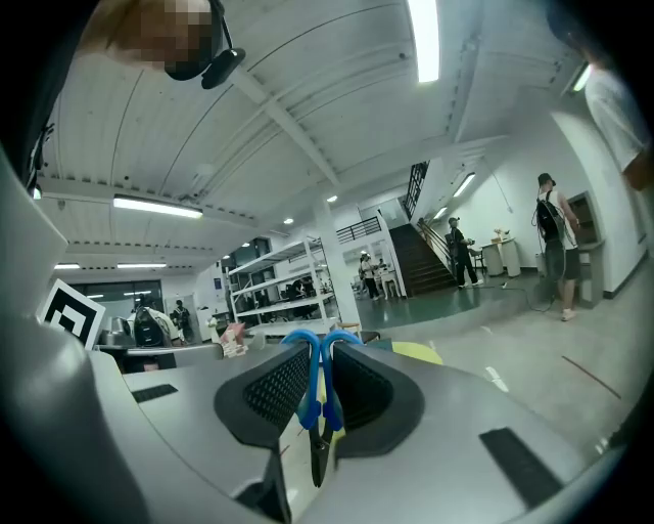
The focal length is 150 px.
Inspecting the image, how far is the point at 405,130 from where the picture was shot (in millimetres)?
1561

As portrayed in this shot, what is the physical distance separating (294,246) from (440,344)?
2430mm

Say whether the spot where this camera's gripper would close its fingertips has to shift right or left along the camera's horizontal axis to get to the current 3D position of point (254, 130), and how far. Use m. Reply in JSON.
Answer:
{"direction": "left", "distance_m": 0.710}

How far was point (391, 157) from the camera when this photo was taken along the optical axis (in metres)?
1.98

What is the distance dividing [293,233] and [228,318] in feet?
13.38

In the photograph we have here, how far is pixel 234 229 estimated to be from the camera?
306.0 centimetres

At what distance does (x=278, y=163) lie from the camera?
1.80 m

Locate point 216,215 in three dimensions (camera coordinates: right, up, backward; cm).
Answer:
(-181.0, 83.9, -221.0)

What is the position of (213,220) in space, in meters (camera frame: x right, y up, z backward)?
(-1.850, 0.748, -2.191)

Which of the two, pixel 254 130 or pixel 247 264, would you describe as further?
pixel 247 264

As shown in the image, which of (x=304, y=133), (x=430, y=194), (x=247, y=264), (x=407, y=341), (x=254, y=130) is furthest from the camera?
(x=430, y=194)

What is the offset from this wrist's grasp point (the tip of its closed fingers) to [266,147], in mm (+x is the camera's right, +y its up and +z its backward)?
(-671, 1434, -1381)

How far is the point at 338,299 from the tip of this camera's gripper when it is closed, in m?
2.30

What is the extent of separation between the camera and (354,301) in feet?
7.73

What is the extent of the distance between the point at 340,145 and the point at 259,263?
225.8 cm

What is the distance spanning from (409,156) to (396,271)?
2.67m

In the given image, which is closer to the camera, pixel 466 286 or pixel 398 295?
pixel 466 286

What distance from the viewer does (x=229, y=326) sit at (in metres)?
2.62

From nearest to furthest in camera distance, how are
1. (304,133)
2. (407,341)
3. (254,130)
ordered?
(254,130), (304,133), (407,341)

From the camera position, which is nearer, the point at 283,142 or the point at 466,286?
the point at 283,142

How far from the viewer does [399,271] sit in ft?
12.02

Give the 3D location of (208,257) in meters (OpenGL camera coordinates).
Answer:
(-3.104, 0.216, -3.591)

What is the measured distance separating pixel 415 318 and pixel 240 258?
234.05 inches

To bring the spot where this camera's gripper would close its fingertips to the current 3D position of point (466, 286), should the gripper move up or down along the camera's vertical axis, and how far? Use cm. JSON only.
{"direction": "down", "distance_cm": 40.1}

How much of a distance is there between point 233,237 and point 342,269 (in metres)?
2.76

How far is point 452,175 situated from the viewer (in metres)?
2.65

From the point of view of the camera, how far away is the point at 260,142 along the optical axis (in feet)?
4.57
